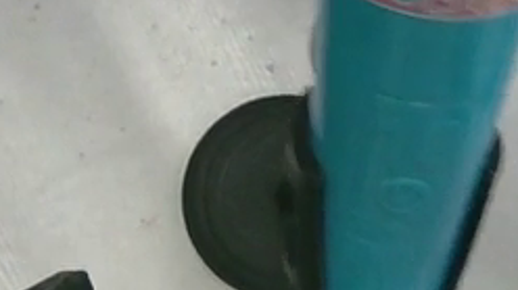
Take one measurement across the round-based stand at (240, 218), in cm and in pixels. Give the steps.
Actual size ≈ 10.2 cm
Opposite edges: (239, 288), (243, 104)
Size in pixels = √((243 − 239)² + (288 − 104)²) = 184 px
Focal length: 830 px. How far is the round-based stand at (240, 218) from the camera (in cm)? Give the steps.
Distance from the camera = focal length × actual size / size in pixels = 830 × 10.2 / 184 = 46.0 cm
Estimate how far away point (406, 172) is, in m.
0.141
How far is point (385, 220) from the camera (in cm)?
15.2
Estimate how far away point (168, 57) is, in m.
0.465
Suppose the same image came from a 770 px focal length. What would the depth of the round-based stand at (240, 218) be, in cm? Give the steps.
Distance from the camera = focal length × actual size / size in pixels = 770 × 10.2 / 184 = 42.7 cm
